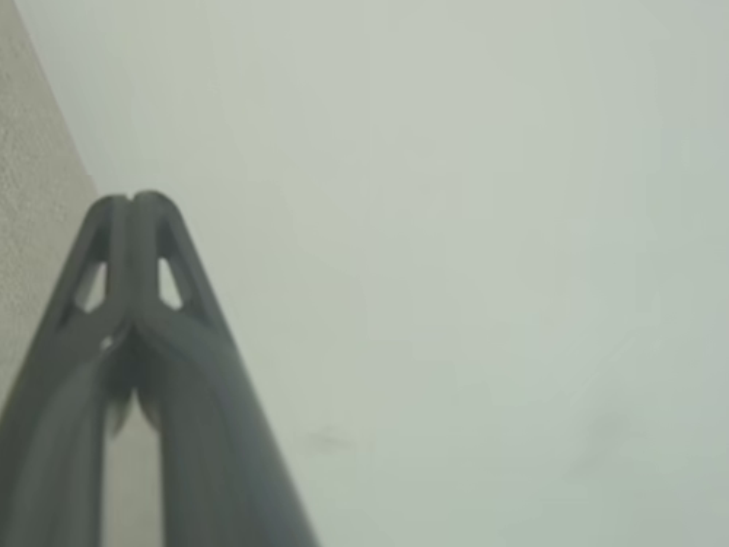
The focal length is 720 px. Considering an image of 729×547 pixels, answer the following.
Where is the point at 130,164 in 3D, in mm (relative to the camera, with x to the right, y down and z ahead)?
(-223, -104, 667)

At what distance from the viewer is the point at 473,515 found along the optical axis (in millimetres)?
1164

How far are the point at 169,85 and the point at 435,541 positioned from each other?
873 millimetres

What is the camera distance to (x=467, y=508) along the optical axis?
115.7 cm

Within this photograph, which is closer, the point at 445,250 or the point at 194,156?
the point at 194,156

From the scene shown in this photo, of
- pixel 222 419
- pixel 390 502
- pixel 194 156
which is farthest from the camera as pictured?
pixel 390 502

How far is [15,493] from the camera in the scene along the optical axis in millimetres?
59

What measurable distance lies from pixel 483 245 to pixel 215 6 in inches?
15.55

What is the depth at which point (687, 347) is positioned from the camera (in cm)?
93.7

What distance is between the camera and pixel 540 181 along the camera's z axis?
30.45 inches

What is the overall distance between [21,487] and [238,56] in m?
0.595

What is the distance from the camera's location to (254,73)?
625 millimetres

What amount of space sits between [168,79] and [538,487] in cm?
78.4

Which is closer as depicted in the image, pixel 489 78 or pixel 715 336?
pixel 489 78

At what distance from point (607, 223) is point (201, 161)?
42.6 centimetres

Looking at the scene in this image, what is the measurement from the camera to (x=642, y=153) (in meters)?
0.770

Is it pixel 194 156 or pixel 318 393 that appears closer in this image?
pixel 194 156

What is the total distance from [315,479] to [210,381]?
1052 millimetres

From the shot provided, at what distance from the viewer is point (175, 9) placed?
568mm

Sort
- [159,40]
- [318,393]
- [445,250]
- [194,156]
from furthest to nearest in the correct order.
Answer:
[318,393]
[445,250]
[194,156]
[159,40]

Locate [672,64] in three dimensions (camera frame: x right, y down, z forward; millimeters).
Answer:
(268, -188, 703)

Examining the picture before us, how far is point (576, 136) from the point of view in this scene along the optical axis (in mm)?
742

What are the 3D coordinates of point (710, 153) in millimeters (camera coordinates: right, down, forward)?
(325, -120, 783)
